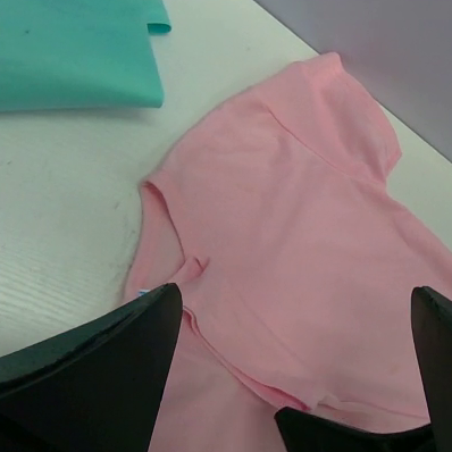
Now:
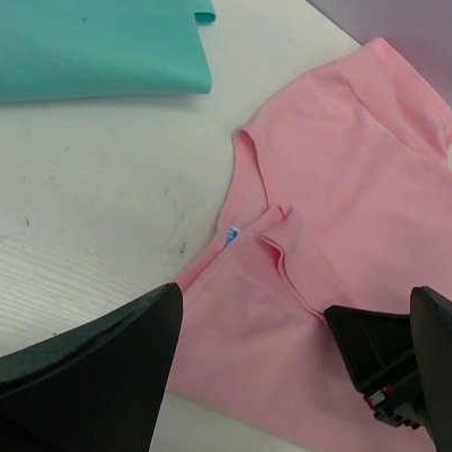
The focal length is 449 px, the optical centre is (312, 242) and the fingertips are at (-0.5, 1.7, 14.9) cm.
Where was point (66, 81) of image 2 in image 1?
[8, 94]
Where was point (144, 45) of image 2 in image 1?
[92, 59]
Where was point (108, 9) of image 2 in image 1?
[53, 21]
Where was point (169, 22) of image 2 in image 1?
[119, 34]
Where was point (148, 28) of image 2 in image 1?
[96, 41]
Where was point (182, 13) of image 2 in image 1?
[133, 24]
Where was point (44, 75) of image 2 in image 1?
out of view
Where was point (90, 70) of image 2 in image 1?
[34, 84]
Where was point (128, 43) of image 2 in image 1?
[75, 56]
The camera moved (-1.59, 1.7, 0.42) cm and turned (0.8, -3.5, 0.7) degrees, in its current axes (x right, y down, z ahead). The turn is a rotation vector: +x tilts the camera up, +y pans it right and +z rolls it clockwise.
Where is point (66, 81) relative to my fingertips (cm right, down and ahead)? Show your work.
Same point in image 1: (8, 94)
Lens distortion: small
Without the rotation = (8, 94) rotated by (-0.8, 3.5, -0.7) degrees = (46, 110)
Disparity in y = 110 - 81 = 29 px
Pixels from centre = 110 - 242 = -132 px
Depth = (focal length * move down - pixels from centre * move ahead) / disparity = (449 * 1.7 - (-132) * 0.42) / 29 = (763.3 - (-55.44)) / 29 = 818.74 / 29 = 28.2 cm
Right of the camera: about -15.7 cm
Down from the camera: about -10.3 cm
Offset = (right, down, depth) - fingertips = (-15.7, -10.3, 28.2) - (-0.5, 1.7, 14.9) = (-15.2, -12.0, 13.3) cm
Would the fingertips close on that exact spot? no
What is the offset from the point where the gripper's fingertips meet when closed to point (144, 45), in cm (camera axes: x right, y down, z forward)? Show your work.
Same point in image 1: (92, 59)
Lens distortion: small
Without the rotation = (92, 59) rotated by (-0.8, 3.5, -0.7) degrees = (124, 74)
Disparity in y = 74 - 45 = 29 px
Pixels from centre = 74 - 242 = -168 px
Depth = (focal length * move down - pixels from centre * move ahead) / disparity = (449 * 1.7 - (-168) * 0.42) / 29 = (763.3 - (-70.56)) / 29 = 833.86 / 29 = 28.8 cm
Right of the camera: about -10.9 cm
Down from the camera: about -12.8 cm
Offset = (right, down, depth) - fingertips = (-10.9, -12.8, 28.8) - (-0.5, 1.7, 14.9) = (-10.4, -14.5, 13.9) cm
Would the fingertips close on that exact spot? no
